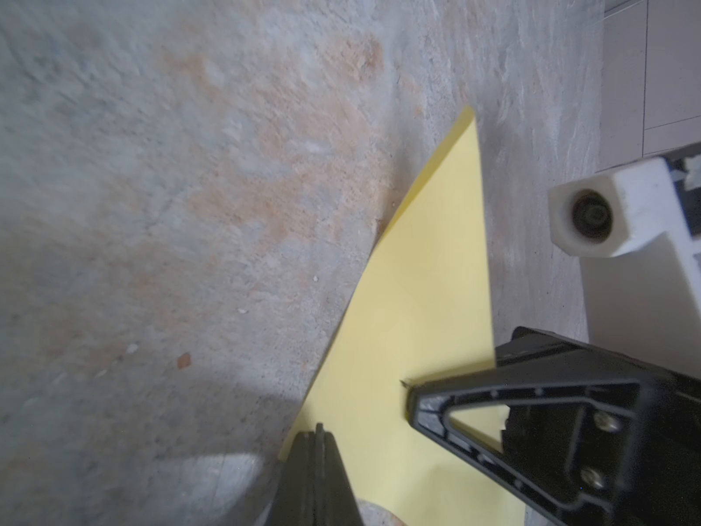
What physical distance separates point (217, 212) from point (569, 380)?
0.412ft

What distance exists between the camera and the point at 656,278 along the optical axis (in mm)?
118

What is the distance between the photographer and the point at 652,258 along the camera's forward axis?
0.12 meters

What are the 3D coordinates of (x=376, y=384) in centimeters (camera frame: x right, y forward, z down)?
(0.9, 10.6, 4.1)

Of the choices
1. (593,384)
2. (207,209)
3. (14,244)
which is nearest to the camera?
(14,244)

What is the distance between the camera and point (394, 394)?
11.3cm

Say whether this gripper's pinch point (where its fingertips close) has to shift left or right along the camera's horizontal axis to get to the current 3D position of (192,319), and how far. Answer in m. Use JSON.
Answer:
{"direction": "left", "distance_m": 0.026}

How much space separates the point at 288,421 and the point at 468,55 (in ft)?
0.62

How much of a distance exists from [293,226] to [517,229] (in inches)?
7.76

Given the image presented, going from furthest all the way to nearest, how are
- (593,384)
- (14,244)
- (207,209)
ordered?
1. (593,384)
2. (207,209)
3. (14,244)

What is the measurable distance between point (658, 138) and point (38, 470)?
2.739ft

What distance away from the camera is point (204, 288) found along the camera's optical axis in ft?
0.22

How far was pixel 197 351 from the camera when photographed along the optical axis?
6.5cm

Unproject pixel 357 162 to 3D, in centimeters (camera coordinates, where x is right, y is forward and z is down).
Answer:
(0.2, 10.2, -3.2)

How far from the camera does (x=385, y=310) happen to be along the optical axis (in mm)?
110

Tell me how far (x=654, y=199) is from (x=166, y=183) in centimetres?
15.3

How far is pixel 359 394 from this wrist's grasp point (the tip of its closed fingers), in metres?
0.02

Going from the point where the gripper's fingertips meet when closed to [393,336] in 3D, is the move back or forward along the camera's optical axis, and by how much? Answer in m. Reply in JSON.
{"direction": "forward", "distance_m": 0.019}

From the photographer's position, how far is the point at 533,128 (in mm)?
257

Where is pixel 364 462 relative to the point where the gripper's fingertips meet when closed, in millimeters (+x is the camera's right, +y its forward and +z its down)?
(15, 8, 11)

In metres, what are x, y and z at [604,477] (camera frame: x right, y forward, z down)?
(0.088, 0.111, 0.070)

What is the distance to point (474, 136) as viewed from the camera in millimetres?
133

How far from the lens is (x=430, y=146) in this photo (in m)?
0.14

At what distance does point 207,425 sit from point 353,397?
0.05 m

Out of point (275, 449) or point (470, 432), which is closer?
point (275, 449)

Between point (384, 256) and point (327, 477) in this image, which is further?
point (384, 256)

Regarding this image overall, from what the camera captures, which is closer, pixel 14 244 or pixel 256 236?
pixel 14 244
